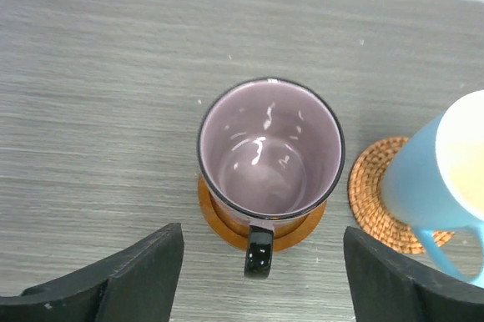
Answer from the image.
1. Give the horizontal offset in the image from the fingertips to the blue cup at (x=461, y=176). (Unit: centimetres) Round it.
Centering the tool tip on the blue cup at (x=461, y=176) calls for a sideways translation of 12 cm to the right.
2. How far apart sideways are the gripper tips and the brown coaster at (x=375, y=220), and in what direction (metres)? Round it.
Laterally, the brown coaster at (x=375, y=220) lies away from the gripper tips by 0.10 m to the right.
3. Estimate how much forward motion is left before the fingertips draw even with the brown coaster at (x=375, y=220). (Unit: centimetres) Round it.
The forward offset of the brown coaster at (x=375, y=220) from the gripper's fingertips along the tool axis is 8 cm.
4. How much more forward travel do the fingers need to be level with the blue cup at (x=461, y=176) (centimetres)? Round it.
Along the gripper's pointing direction, the blue cup at (x=461, y=176) lies ahead of the fingertips by 6 cm.
